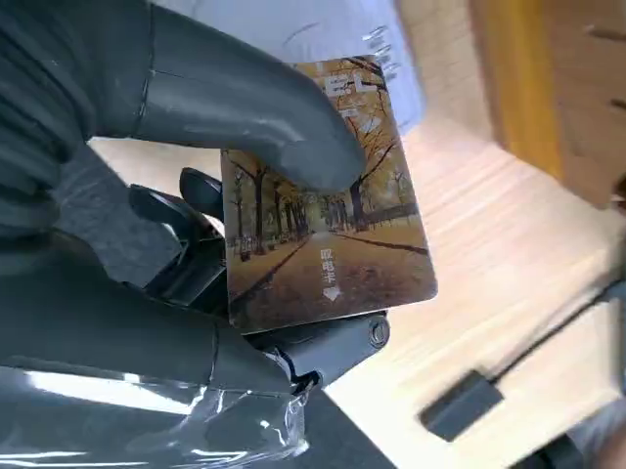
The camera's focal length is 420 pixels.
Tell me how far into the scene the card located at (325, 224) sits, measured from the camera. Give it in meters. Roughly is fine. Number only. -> 0.12
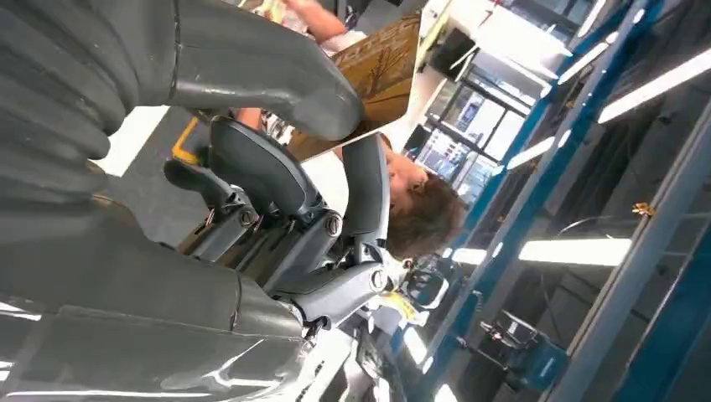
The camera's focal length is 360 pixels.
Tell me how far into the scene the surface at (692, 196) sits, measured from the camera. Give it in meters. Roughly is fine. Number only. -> 2.03
